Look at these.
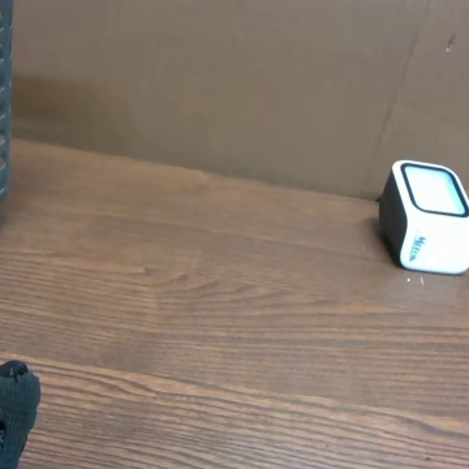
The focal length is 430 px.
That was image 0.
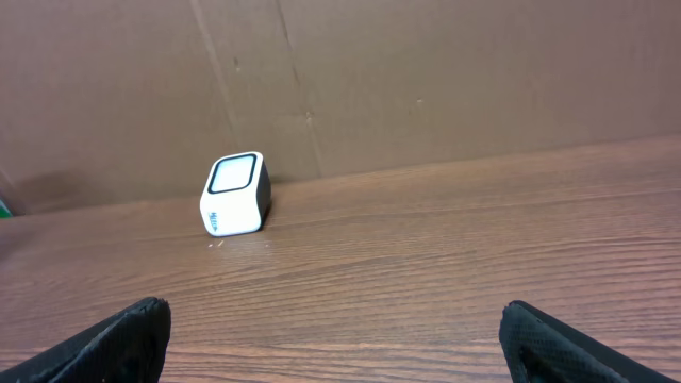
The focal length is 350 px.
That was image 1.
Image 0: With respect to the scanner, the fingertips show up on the left side of the frame.
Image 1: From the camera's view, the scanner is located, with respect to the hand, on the left.
